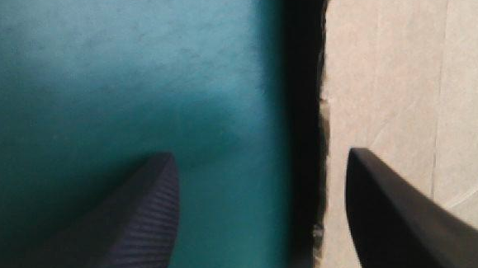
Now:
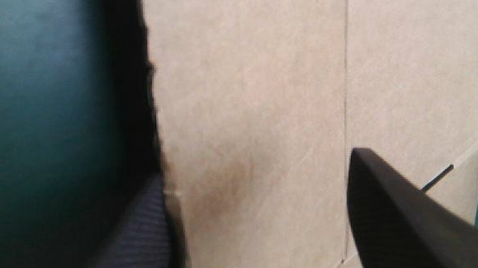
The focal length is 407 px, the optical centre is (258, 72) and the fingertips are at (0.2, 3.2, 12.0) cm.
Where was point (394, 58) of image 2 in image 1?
out of view
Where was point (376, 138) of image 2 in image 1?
[461, 110]
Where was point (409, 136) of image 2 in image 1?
out of view
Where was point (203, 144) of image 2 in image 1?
[348, 67]
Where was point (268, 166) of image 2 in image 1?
[384, 104]
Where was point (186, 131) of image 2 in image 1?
[340, 53]
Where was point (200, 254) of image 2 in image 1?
[336, 154]
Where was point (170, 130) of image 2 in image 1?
[332, 49]
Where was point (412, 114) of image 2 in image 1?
out of view
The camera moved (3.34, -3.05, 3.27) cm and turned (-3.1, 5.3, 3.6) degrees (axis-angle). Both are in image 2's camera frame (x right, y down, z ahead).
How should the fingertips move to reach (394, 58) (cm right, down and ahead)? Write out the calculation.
Same point in image 1: out of view, so can't triangulate
Depth by eye ≈ 19.4 cm
Right of the camera = (x - centre x) * depth / focal length = (394 - 258) * 19.4 / 407 = 6.5 cm
Down from the camera = (y - centre y) * depth / focal length = (58 - 72) * 19.4 / 407 = -0.7 cm
From the fingertips = (right, down, depth) - fingertips = (6.5, -0.7, 19.4) - (0.2, 3.2, 12.0) = (6.3, -3.9, 7.4) cm
Between the fingers? no
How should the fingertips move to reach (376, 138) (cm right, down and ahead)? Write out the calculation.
Same point in image 1: (461, 110)
Lens distortion: small
Corrected for the turn = (461, 110) rotated by (3.1, -5.3, -3.6) degrees = (417, 76)
Parallax in y = 76 - 138 = -62 px
Pixels from centre = 76 - 72 = 4 px
Depth = (focal length * move down - pixels from centre * move ahead) / parallax = (407 * (-3.05) - 4 * 3.27) / (-62) = (-1241.35 - 13.08) / (-62) = -1254.43 / (-62) = 20.2 cm
Right of the camera = (x - centre x) * depth / focal length = (376 - 258) * 20.2 / 407 = 5.9 cm
Down from the camera = (y - centre y) * depth / focal length = (138 - 72) * 20.2 / 407 = 3.3 cm
From the fingertips = (right, down, depth) - fingertips = (5.9, 3.3, 20.2) - (0.2, 3.2, 12.0) = (5.7, 0.1, 8.2) cm
Between the fingers? no
